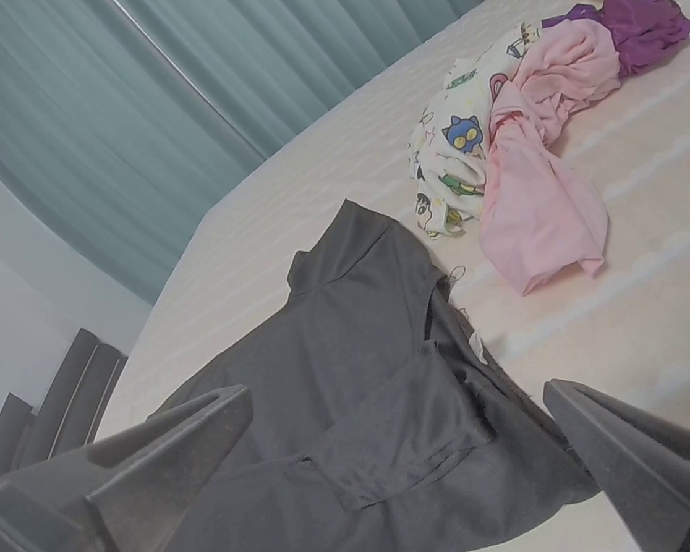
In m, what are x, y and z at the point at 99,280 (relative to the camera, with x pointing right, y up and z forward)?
(-1.898, -0.091, 2.197)

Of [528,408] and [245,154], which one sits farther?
[245,154]

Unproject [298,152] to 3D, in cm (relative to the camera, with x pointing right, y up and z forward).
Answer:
(-16.2, 41.1, 103.1)

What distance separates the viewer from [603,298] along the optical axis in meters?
0.183

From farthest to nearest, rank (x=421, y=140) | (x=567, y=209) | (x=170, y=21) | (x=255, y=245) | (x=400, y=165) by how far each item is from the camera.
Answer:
(x=170, y=21) > (x=255, y=245) > (x=400, y=165) > (x=421, y=140) > (x=567, y=209)

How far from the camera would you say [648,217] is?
7.02 inches

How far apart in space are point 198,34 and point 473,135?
5.096 feet

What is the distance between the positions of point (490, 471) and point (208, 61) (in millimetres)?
1741

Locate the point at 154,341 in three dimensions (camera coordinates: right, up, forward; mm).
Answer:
(-523, -188, 826)

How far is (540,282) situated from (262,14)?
5.126 ft

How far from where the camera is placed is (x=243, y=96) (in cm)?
139.5

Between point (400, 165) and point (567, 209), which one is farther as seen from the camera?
point (400, 165)

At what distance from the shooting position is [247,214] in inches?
36.59

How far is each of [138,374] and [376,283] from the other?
743mm

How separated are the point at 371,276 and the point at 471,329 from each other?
15.1 cm

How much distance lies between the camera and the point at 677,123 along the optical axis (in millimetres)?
181

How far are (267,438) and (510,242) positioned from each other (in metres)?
0.299

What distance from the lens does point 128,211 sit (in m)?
1.885

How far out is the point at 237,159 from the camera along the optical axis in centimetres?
163.2

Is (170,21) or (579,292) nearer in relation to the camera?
(579,292)

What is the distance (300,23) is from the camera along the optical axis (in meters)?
1.168

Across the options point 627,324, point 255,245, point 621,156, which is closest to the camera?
point 627,324

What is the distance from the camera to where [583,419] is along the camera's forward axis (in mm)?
65
